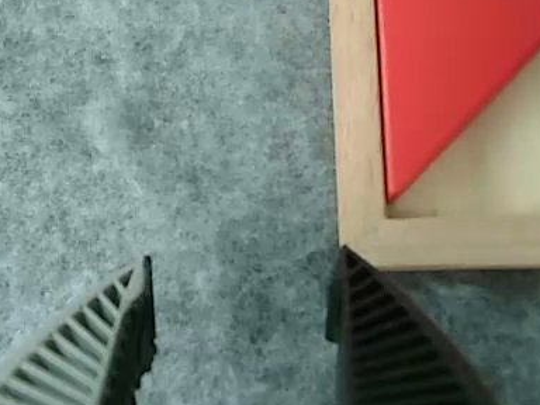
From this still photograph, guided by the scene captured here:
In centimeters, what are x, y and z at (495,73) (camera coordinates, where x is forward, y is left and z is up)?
(13.6, -4.7, 2.7)

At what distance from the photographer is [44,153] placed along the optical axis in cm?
15.9

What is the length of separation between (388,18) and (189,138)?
0.175 feet

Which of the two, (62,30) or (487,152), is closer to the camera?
(487,152)

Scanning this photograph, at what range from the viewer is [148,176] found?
154mm

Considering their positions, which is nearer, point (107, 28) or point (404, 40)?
point (404, 40)

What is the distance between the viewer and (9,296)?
15.4cm

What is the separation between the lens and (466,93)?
0.447 feet

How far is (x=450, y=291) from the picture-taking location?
0.462 ft

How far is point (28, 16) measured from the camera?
0.165 metres

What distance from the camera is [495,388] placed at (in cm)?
13.7

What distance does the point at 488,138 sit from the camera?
143mm

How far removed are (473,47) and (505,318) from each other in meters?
0.058

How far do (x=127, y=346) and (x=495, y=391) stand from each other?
7.9 cm

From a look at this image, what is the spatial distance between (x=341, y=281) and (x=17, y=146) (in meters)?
0.095

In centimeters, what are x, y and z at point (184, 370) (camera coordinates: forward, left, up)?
(14.5, 2.0, -3.9)

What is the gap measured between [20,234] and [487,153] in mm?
112

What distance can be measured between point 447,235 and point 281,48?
5.9cm

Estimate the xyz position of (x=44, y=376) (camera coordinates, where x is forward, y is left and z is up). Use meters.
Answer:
(0.092, 0.033, -0.026)

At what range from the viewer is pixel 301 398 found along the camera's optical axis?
14.1 cm
